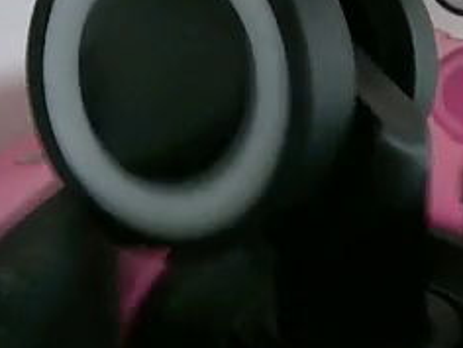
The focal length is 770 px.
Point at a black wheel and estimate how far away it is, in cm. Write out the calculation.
Position in the image: (189, 61)
Edges: (28, 71), (354, 71)
Size in pixels = 354 - 28 = 326 px
Actual size ≈ 4.4 cm
Distance from the camera = focal length * actual size / size in pixels = 770 * 4.4 / 326 = 10.4 cm
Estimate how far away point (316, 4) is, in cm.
9.9
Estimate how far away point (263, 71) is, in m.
0.09
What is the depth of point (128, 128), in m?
0.10
